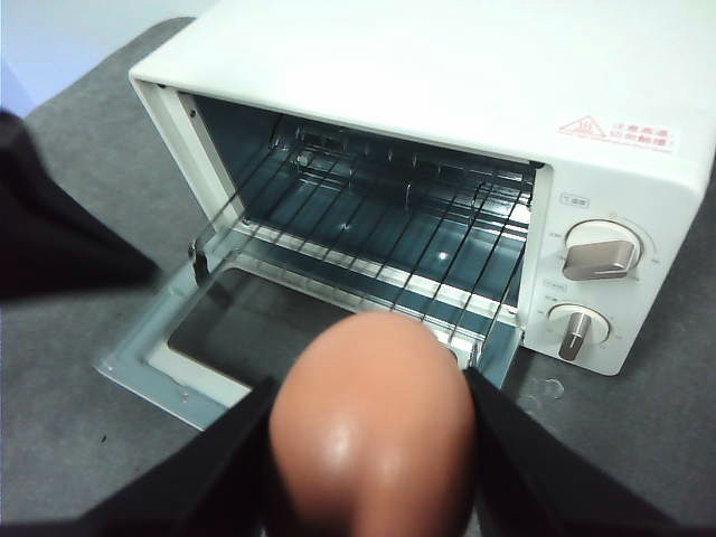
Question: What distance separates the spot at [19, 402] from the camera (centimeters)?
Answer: I'd estimate 43.3 cm.

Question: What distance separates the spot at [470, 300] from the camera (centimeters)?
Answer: I'd estimate 36.9 cm.

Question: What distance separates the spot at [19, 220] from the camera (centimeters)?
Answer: I'd estimate 16.9 cm.

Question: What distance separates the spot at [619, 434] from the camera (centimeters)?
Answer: I'd estimate 34.9 cm.

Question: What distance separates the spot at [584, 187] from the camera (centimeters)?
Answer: I'd estimate 24.5 cm.

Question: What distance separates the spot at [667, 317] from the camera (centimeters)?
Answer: I'd estimate 39.9 cm.

